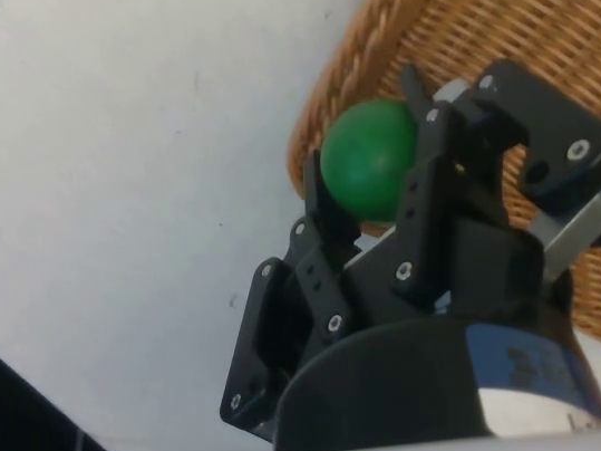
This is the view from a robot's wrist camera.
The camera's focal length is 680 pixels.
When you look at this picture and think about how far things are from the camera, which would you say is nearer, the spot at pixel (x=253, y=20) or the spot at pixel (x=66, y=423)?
the spot at pixel (x=253, y=20)
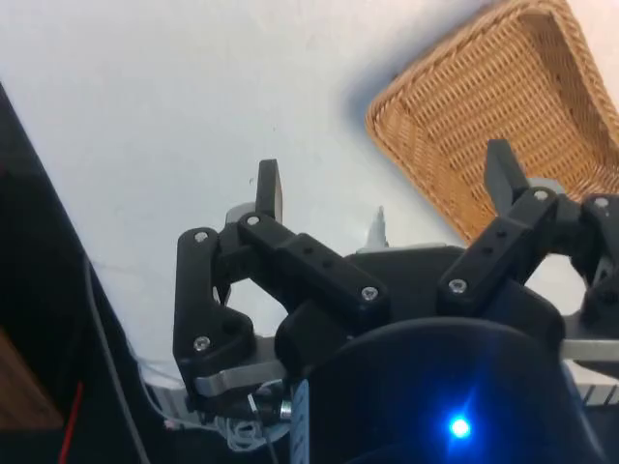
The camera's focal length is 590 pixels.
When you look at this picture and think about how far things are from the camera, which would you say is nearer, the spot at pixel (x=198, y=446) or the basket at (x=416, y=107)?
the basket at (x=416, y=107)
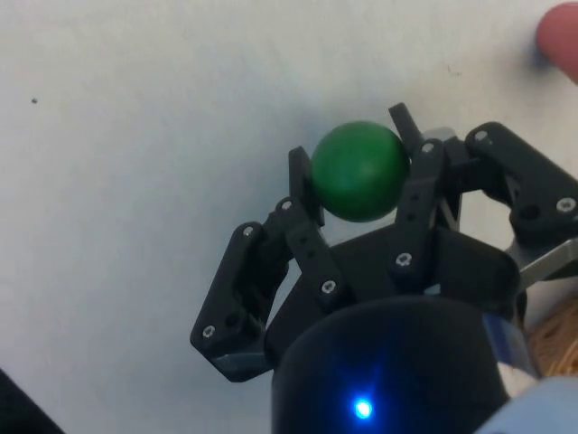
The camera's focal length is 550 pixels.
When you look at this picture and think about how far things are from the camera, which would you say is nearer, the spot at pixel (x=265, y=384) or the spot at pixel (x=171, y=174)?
the spot at pixel (x=171, y=174)
